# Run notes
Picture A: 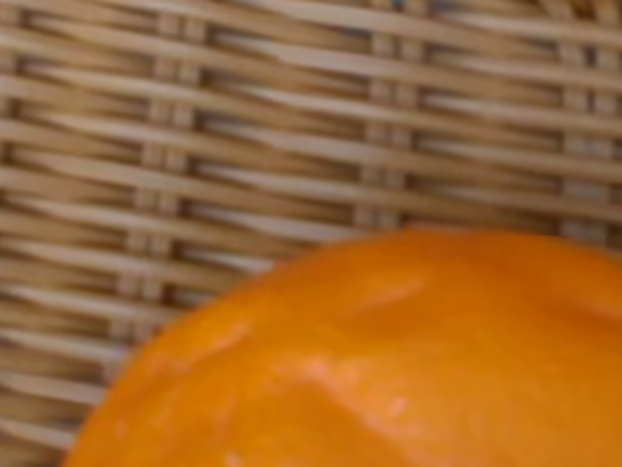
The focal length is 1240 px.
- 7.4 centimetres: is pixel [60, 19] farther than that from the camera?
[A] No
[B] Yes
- B
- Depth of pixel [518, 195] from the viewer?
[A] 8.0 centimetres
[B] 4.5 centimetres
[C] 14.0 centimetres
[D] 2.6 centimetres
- C
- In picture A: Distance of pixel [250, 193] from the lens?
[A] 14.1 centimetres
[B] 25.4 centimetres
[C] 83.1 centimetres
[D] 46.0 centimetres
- A
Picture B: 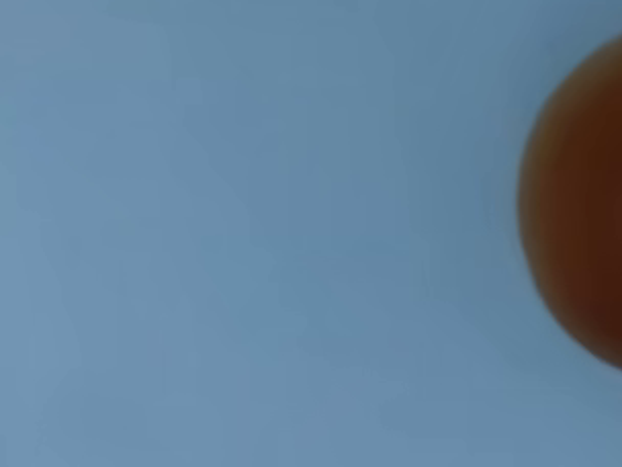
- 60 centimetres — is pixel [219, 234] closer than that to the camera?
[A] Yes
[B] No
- A
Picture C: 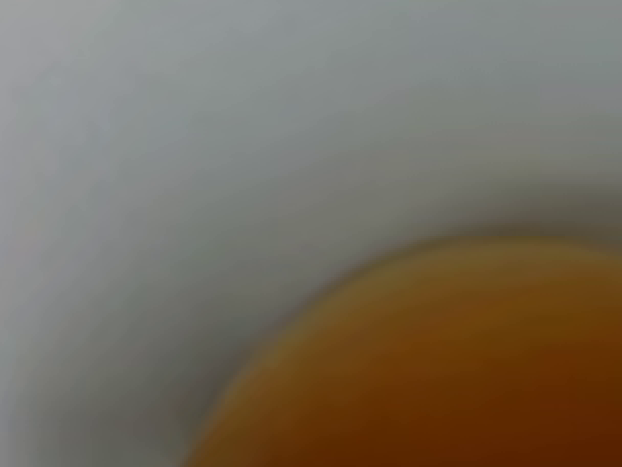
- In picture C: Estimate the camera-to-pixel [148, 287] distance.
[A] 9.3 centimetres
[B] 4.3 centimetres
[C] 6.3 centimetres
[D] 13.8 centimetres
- D
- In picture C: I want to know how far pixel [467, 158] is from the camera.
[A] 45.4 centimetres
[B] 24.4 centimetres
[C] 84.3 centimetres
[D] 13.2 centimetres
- D
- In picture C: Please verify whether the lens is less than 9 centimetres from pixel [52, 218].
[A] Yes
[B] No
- B
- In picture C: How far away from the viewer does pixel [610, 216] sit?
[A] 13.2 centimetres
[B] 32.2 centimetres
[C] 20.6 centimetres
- A
